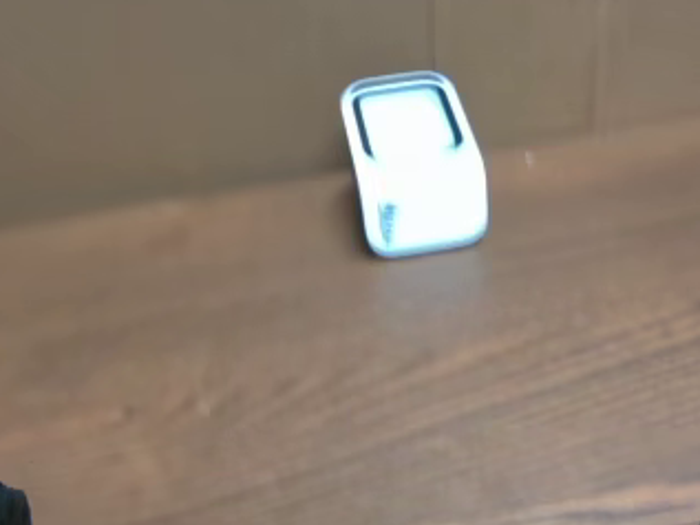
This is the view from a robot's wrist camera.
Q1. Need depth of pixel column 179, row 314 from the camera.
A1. Roughly 494 mm from the viewpoint.

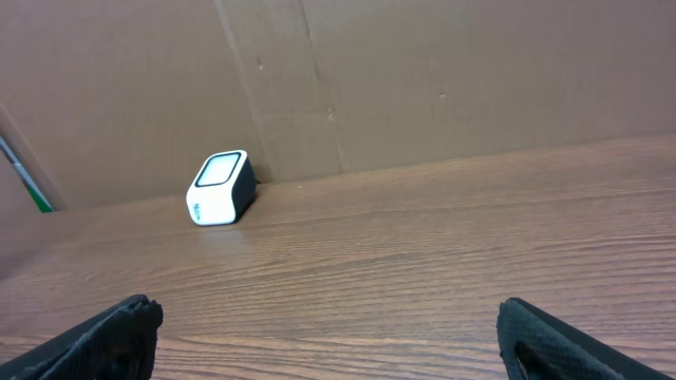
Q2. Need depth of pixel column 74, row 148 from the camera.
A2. Roughly 792 mm from the viewpoint.

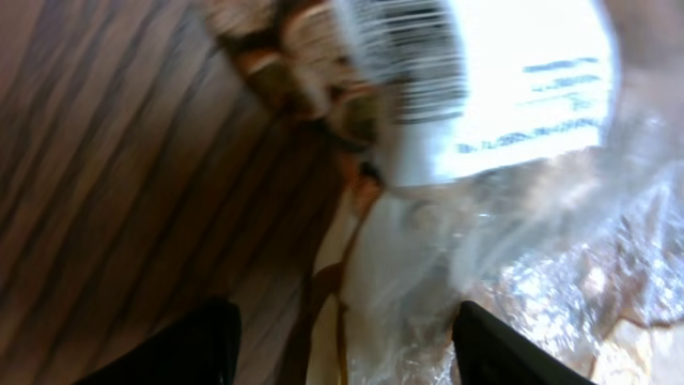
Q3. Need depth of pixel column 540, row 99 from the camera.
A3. Roughly 89 mm from the viewpoint.

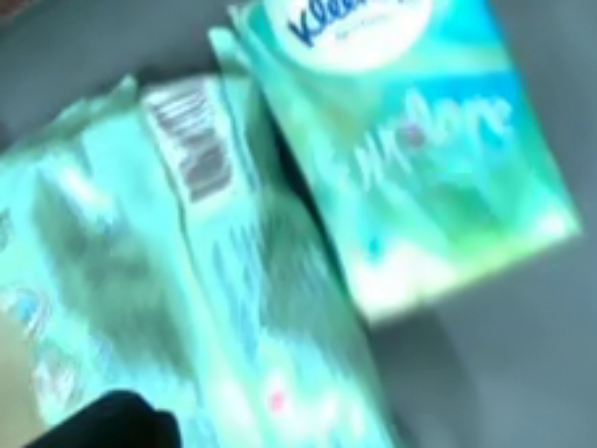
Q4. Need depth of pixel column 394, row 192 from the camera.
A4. Roughly 175 mm from the viewpoint.

